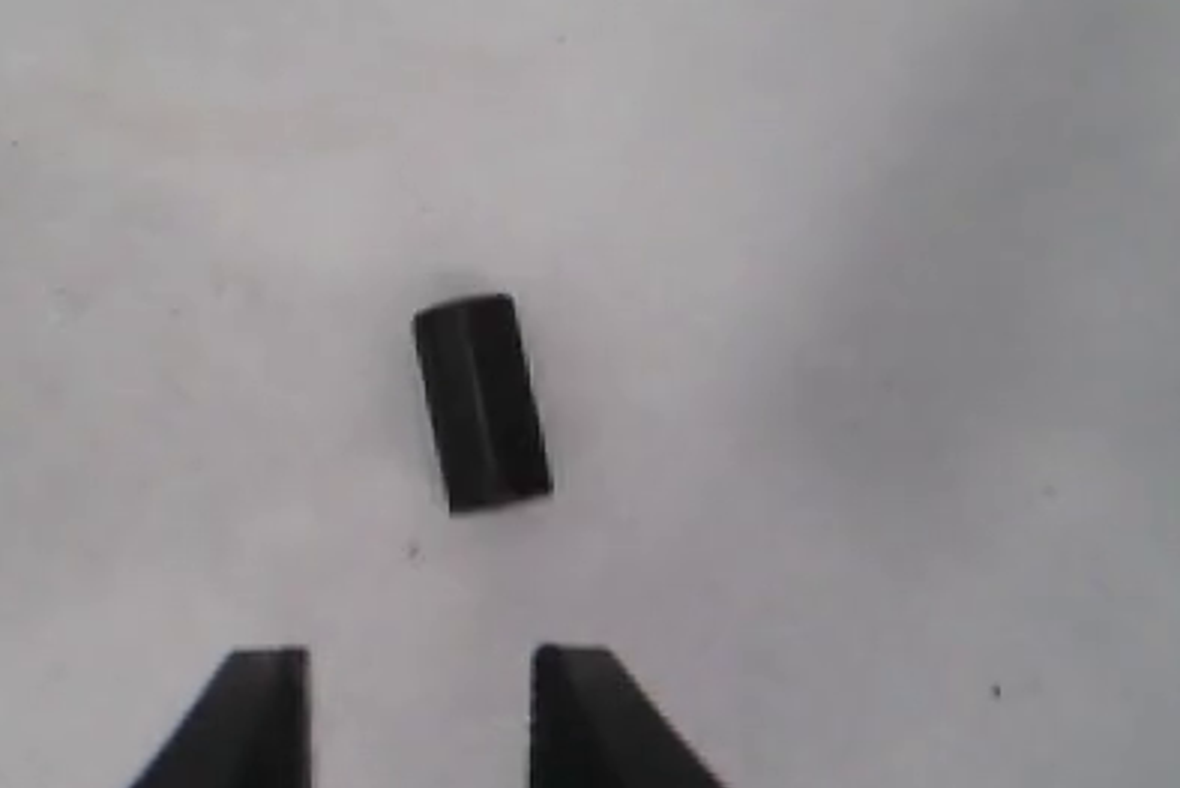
the short black sleeve observed depth (inches) = 9
